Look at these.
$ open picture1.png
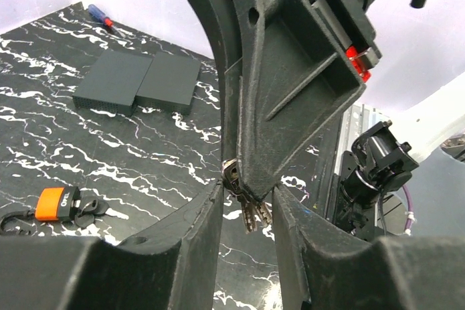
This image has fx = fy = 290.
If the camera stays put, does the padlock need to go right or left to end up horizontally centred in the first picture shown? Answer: right
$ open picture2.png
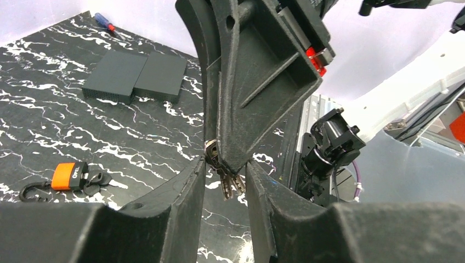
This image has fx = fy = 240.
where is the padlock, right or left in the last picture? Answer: left
